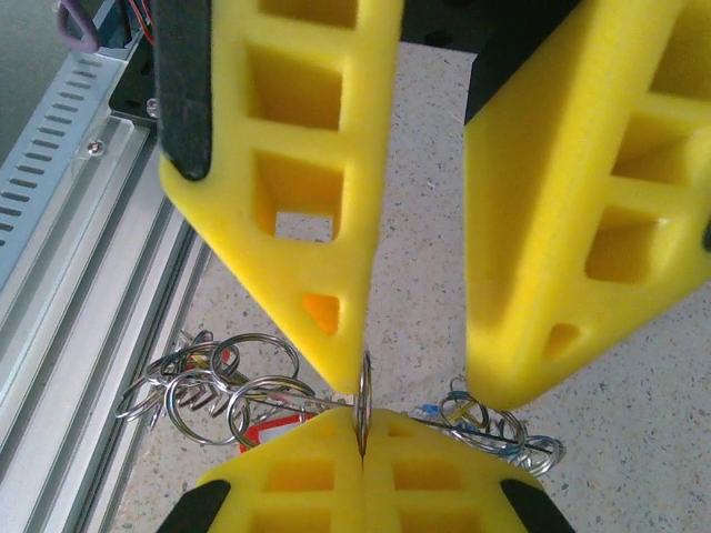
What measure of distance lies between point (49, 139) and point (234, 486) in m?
0.340

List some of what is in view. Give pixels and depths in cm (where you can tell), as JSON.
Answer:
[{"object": "red tag", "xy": [261, 428], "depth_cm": 25.2}, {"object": "keyring", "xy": [363, 386]}]

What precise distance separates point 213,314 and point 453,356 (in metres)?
0.159

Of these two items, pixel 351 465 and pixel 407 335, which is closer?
pixel 351 465

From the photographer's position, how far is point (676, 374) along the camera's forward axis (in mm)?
304

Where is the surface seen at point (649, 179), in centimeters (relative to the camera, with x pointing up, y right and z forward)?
(1.2, 4.0, 5.8)

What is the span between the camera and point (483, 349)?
72 mm

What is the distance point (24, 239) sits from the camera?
0.279 m

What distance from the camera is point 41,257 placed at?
27.6 centimetres

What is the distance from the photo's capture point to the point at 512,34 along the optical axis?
0.080 metres

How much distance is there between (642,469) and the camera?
278 mm

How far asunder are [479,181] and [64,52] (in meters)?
0.384

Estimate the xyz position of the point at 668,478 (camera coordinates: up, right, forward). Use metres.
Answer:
(-0.134, 0.201, 0.278)

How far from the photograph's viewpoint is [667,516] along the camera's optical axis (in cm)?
27.0

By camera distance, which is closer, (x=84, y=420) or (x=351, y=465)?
(x=351, y=465)

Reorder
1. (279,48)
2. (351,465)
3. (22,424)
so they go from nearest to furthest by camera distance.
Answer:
(279,48) → (351,465) → (22,424)

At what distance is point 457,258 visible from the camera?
31.3 centimetres

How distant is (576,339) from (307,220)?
0.262m
